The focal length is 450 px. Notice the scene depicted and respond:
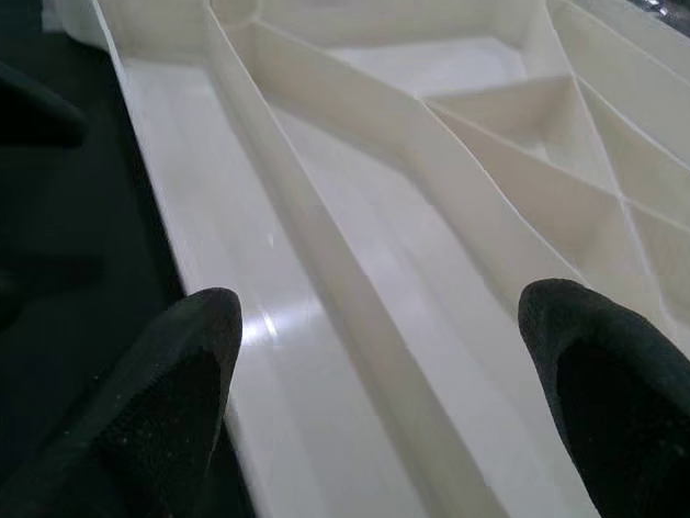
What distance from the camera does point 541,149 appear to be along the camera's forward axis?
9.67 inches

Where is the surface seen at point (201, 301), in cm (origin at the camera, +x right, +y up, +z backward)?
(-2.8, -0.8, -8.6)

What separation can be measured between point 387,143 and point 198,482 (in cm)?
18.5

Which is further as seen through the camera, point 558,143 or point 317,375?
point 558,143

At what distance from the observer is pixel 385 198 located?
20.6cm

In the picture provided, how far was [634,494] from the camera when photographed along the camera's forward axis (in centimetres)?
6.3

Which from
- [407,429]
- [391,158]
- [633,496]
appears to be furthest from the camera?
[391,158]

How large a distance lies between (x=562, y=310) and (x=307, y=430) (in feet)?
0.298

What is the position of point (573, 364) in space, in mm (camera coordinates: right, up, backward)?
(40, -18, -77)

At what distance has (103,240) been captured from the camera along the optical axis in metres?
0.179

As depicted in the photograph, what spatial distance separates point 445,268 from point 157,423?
0.142 metres

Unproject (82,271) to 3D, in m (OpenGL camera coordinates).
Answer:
(-0.102, -0.005, -0.172)

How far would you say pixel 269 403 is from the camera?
14.5 cm

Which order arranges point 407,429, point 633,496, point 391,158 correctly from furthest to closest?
1. point 391,158
2. point 407,429
3. point 633,496

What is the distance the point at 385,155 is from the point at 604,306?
0.162m

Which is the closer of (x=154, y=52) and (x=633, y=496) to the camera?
(x=633, y=496)

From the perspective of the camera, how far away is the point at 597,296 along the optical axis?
0.081 meters

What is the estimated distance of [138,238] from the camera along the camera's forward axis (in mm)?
179

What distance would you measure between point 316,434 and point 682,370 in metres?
0.106

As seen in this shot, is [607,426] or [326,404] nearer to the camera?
[607,426]

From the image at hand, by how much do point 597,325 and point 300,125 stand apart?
7.41 inches

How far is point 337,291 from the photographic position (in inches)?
6.74

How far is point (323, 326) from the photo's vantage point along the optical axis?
16.4 cm
